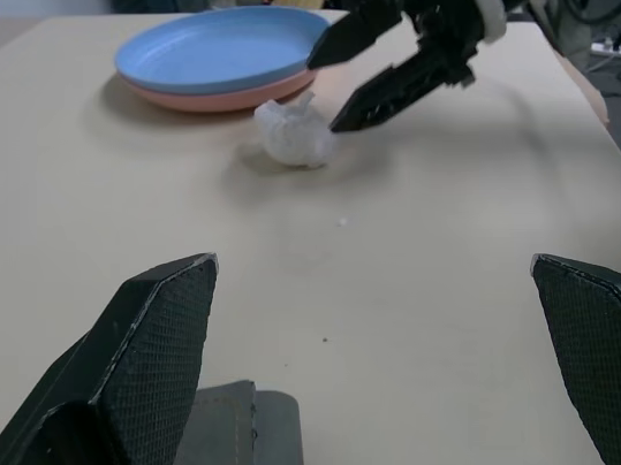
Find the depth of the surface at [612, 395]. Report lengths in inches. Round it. approximately 3 inches
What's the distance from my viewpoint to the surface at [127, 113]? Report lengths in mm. approximately 399 millimeters
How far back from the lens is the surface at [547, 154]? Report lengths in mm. approximately 312 millimeters
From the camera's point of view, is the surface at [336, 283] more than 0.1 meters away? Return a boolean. true
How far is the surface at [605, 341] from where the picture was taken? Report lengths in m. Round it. approximately 0.07 meters
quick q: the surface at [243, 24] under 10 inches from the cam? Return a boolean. false
